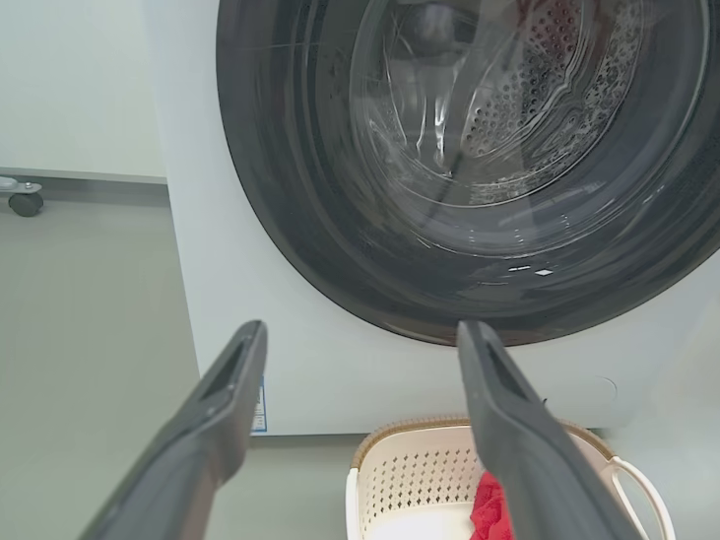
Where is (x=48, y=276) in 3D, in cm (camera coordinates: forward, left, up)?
(88.9, 58.2, -1.2)

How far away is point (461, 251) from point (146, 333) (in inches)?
22.25

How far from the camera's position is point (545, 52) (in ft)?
1.394

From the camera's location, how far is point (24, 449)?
57.4cm

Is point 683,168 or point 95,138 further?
point 95,138

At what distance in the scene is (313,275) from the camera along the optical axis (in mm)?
448

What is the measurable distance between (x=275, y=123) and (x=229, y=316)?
211 millimetres

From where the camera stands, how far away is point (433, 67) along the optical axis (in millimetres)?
415

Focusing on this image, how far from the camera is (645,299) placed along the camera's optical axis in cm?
49.5

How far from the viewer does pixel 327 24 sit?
35.7 cm

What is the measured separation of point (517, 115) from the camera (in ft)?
1.488

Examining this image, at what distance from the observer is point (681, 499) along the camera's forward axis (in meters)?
0.637

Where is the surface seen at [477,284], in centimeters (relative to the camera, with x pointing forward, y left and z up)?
(47.4, -11.6, -1.5)

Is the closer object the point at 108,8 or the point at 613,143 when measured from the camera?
the point at 613,143

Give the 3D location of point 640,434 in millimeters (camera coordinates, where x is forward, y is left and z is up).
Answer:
(734, -451, -262)

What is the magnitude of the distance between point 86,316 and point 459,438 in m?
0.654

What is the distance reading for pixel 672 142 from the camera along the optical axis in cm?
44.4

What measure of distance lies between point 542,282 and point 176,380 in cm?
53.2

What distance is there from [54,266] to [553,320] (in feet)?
2.948

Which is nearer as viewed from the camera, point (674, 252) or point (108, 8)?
point (674, 252)

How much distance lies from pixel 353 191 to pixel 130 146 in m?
0.847
